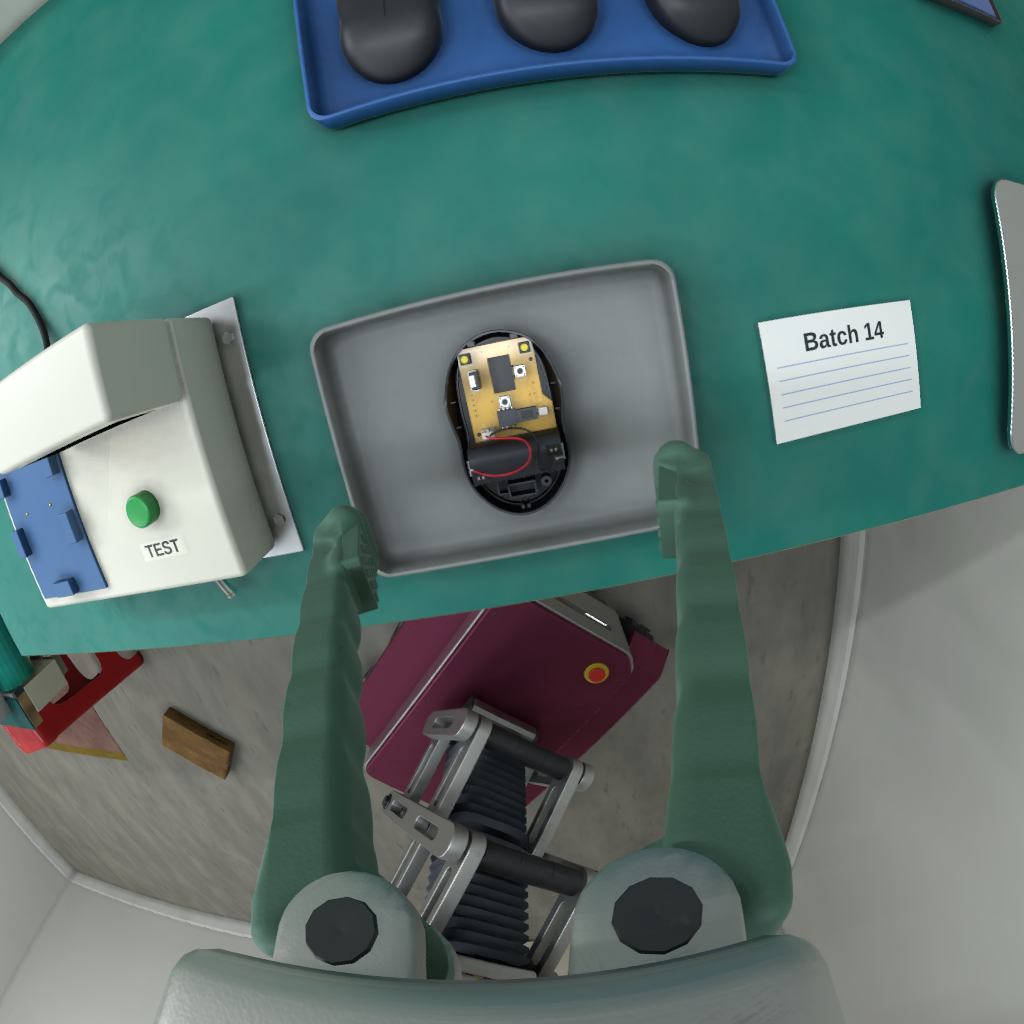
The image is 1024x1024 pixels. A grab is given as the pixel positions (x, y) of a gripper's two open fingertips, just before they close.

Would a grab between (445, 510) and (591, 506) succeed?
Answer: No

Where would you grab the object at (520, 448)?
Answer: [[435, 434], [582, 411]]

